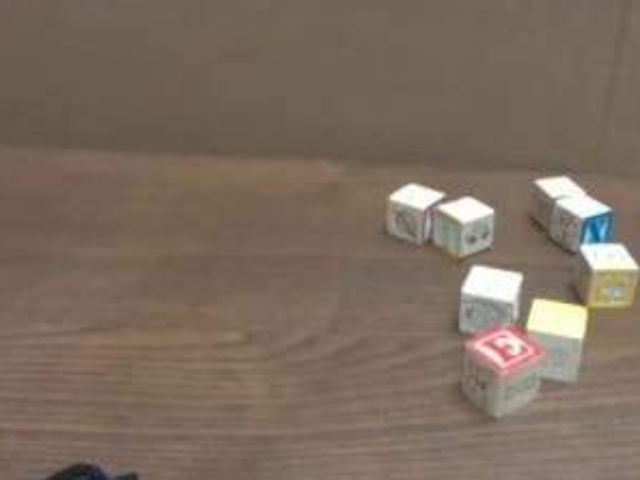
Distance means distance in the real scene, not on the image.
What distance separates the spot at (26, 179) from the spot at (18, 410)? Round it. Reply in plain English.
The vector from the spot at (26, 179) to the spot at (18, 410) has a length of 0.28 m.
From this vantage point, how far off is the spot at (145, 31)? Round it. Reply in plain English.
Measured from the camera, the spot at (145, 31) is 0.62 m away.
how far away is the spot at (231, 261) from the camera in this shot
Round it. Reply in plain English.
The spot at (231, 261) appears at a camera distance of 0.48 m.
